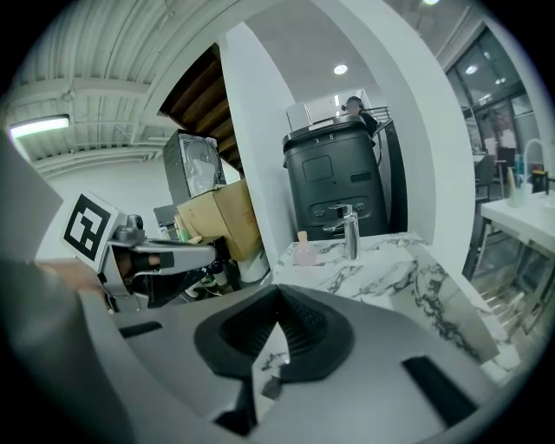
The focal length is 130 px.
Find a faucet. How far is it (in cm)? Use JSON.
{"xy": [349, 218], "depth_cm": 33.0}
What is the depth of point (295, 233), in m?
1.17
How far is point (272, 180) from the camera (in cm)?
90.2
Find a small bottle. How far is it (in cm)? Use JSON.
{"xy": [305, 253], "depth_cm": 41.4}
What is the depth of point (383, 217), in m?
0.64
